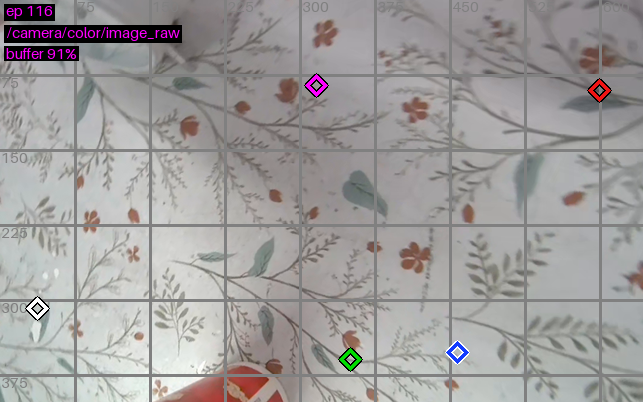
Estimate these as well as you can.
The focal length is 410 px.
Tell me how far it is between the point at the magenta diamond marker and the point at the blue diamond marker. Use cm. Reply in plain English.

~17.3 centimeters

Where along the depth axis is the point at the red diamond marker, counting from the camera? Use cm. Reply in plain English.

Roughly 24.1 centimeters from the viewpoint.

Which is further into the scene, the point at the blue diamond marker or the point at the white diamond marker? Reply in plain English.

The point at the white diamond marker is further away.

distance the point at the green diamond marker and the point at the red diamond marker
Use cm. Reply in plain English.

Straight line: 19.3 centimeters.

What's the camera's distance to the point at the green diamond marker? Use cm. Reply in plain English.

Maybe 25.0 centimeters.

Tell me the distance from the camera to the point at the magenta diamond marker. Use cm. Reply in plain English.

27.0 centimeters.

